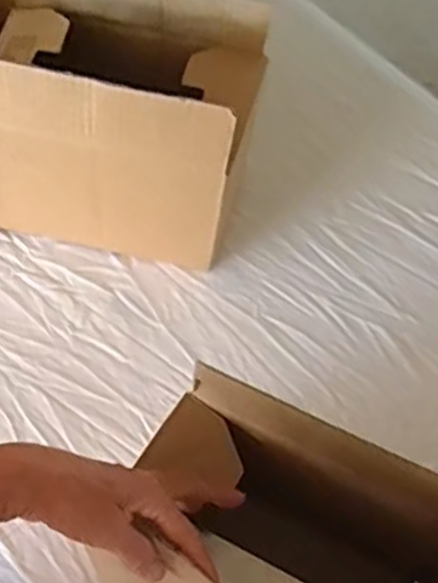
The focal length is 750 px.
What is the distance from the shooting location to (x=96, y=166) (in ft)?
2.22

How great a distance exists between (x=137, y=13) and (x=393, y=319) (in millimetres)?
370

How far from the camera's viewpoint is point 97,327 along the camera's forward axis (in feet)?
2.39

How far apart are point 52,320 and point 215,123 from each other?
26.0 centimetres

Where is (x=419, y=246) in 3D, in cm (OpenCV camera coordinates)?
(20.1, -4.2, 80.8)

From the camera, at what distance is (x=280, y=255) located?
2.578ft

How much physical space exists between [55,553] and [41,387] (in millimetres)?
158

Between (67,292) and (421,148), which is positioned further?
(421,148)

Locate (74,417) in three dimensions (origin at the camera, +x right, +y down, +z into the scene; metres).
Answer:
(-0.135, 0.118, 0.681)

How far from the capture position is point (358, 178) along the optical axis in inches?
33.30

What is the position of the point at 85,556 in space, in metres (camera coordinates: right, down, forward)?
(-0.113, 0.226, 0.608)

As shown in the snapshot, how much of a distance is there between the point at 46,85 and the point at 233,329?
0.913 feet

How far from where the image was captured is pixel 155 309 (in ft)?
2.45

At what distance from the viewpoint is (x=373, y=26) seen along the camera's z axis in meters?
1.98

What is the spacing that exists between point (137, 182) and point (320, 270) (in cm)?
21.7

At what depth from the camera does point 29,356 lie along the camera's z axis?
706 millimetres

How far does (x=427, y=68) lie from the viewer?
6.207ft

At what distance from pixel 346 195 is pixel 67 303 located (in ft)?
1.03

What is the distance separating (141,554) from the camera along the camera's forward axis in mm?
406
